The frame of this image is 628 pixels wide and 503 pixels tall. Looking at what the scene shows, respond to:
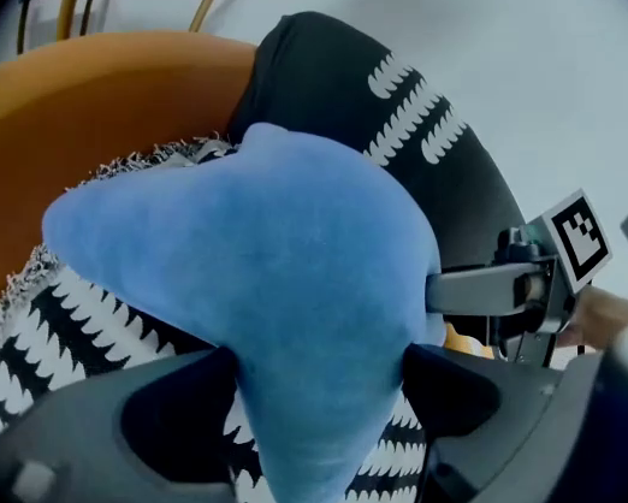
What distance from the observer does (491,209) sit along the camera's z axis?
0.888ft

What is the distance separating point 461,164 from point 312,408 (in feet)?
1.29

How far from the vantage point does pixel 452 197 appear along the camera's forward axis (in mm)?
283

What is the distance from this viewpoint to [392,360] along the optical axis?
8.4cm

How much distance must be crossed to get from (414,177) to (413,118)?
0.10 meters

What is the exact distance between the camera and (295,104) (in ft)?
0.82

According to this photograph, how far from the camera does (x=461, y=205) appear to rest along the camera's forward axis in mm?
284

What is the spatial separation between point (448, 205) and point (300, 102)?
0.32 meters

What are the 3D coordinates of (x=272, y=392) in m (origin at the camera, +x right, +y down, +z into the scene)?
(-0.021, 0.068, 0.074)

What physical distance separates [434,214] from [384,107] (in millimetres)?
211

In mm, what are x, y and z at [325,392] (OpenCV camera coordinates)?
(5, 69, 74)

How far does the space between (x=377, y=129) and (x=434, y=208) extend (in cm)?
17.8

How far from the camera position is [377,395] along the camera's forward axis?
7.8 centimetres

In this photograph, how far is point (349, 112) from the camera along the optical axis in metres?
0.25

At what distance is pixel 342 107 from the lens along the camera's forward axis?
0.810ft

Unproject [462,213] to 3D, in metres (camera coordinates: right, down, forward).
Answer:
(0.289, -0.079, 0.291)

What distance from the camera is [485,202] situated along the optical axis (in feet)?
0.88

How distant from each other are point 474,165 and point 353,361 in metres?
0.38
